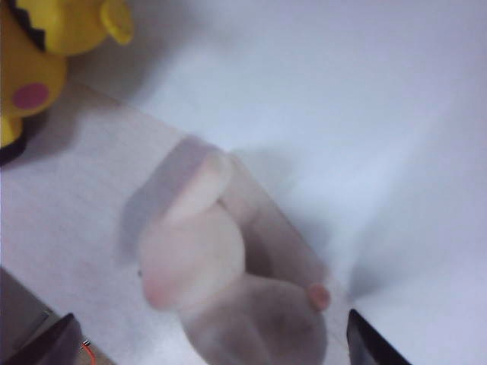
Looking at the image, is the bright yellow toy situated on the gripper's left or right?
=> left
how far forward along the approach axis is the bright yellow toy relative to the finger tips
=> 1.9 cm
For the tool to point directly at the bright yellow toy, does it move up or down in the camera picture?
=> up
